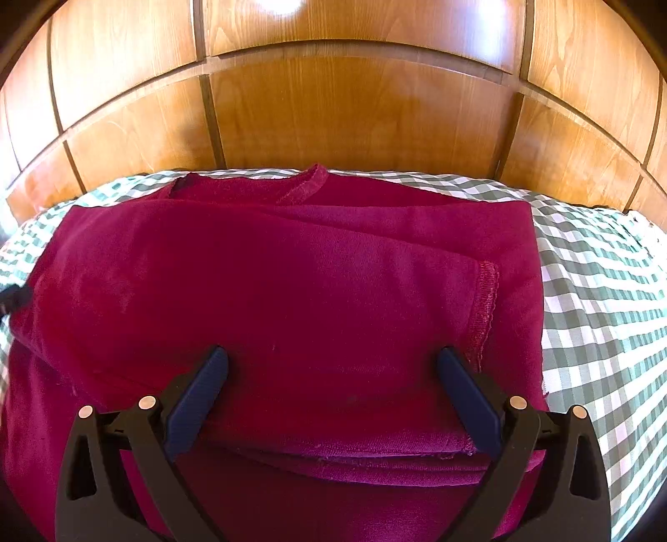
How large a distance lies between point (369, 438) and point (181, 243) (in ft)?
0.453

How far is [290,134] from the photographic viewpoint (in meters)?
0.292

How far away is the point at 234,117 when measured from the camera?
10.70 inches

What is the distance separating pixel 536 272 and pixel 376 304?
9.6 cm

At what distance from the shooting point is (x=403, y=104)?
0.248 meters

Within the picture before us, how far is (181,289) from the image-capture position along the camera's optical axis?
12.1 centimetres

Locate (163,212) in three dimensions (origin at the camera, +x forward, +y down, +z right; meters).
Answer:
(0.140, -0.044, -0.112)

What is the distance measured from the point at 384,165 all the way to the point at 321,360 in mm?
289

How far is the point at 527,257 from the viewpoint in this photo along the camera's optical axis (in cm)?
11.8

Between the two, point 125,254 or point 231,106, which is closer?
point 125,254

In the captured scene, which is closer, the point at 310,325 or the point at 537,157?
the point at 310,325

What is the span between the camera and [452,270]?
11.4 centimetres

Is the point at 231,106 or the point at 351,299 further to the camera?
the point at 231,106

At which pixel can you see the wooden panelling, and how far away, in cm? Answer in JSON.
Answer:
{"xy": [354, 117], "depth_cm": 26.8}

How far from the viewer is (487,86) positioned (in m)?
0.203

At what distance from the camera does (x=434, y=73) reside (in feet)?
0.685

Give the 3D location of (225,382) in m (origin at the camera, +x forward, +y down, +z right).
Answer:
(0.098, 0.045, -0.047)

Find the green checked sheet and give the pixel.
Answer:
[605, 292]

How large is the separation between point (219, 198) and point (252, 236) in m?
0.101
